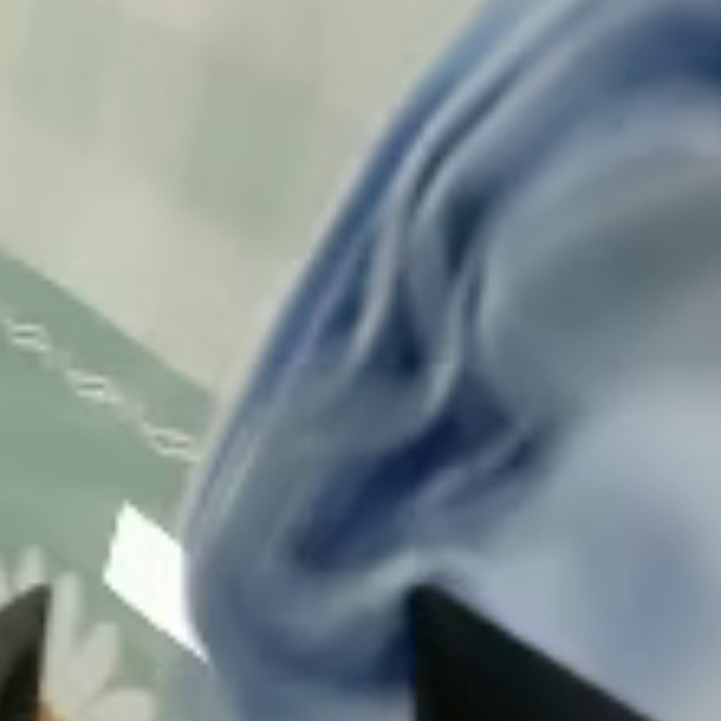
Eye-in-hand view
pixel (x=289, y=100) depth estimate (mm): 351
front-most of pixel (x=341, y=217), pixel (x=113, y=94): pixel (x=341, y=217)
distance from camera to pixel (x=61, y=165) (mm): 418
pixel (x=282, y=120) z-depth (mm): 353
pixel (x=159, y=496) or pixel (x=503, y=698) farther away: pixel (x=159, y=496)
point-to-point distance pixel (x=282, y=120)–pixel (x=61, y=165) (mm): 93
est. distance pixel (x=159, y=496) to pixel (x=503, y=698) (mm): 248
